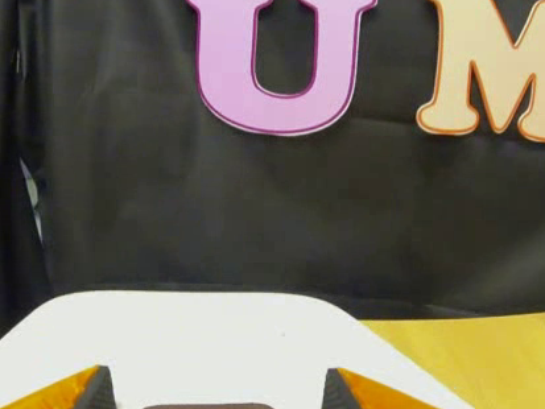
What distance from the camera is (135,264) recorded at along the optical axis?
71.1 cm

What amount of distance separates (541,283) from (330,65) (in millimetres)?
611

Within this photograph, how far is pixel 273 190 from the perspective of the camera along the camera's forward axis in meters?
0.675

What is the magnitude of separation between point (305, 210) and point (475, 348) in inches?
14.74

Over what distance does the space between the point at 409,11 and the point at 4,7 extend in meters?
0.646

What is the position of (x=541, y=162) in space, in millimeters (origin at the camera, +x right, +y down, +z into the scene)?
(486, -78, 642)

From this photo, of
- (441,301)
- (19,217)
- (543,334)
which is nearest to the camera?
(543,334)

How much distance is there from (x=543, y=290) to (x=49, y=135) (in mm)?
966

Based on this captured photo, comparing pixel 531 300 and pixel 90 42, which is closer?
pixel 90 42

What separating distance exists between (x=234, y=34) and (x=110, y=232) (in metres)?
0.436

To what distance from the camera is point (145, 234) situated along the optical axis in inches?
27.44

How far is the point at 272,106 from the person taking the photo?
63.9 cm

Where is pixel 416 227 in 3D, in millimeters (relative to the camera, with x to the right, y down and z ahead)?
(251, 46, 703)

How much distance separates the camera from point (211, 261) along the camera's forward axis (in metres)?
0.709

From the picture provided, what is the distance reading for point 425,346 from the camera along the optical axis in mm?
567

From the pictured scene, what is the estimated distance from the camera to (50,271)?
2.329 ft

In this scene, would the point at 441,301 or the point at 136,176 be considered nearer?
the point at 136,176

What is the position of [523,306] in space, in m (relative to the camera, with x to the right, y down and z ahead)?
(0.505, 0.231, 0.713)

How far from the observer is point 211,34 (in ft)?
2.026

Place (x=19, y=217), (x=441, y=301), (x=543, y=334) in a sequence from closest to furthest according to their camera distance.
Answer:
(x=543, y=334), (x=19, y=217), (x=441, y=301)

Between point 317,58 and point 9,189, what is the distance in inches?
22.06

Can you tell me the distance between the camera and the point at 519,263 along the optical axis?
70.1cm

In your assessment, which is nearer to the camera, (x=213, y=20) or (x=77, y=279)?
(x=213, y=20)
